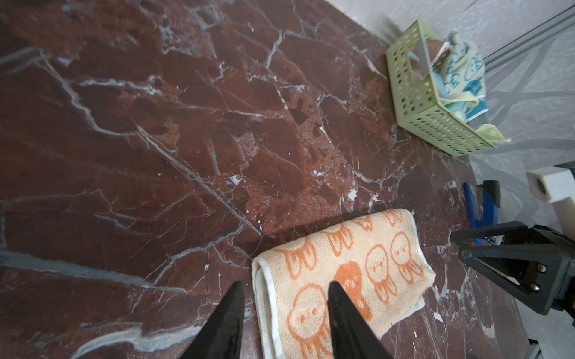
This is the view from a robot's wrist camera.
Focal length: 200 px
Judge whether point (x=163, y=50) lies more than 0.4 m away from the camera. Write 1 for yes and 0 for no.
0

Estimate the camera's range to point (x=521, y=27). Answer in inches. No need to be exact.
21 in

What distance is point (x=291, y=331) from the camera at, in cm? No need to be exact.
18 cm

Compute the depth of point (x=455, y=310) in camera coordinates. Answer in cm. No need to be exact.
36 cm

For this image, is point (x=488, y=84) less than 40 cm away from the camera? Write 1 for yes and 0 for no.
0

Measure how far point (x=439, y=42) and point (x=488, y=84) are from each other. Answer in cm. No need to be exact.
37 cm

